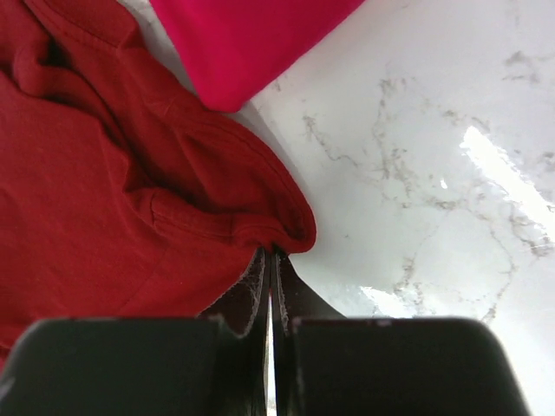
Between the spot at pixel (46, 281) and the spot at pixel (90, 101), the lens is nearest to the spot at pixel (90, 101).
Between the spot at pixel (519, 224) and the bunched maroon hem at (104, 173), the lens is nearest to the spot at pixel (519, 224).
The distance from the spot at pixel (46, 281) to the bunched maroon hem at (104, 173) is 8.6 centimetres.
